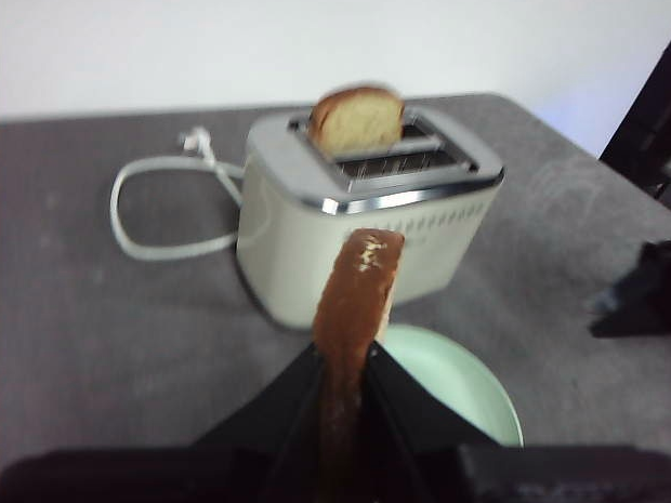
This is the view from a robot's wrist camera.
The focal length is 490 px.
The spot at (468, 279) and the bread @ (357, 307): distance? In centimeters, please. Roughly 54.8 centimeters.
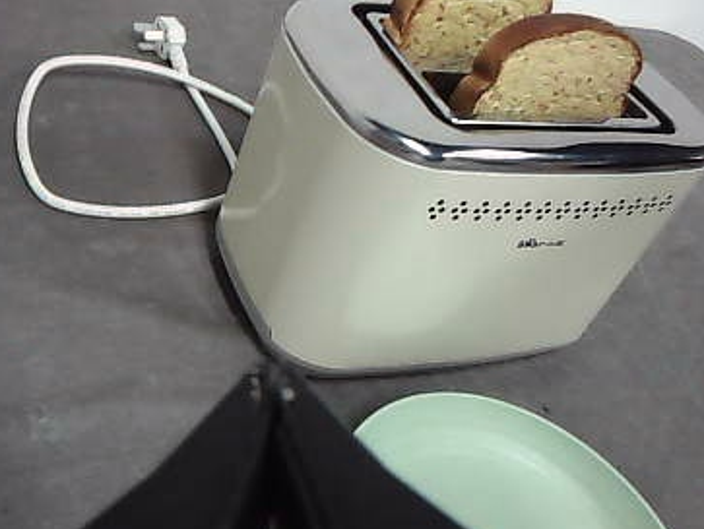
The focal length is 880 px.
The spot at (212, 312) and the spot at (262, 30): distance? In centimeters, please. Roughly 38.9 centimeters.
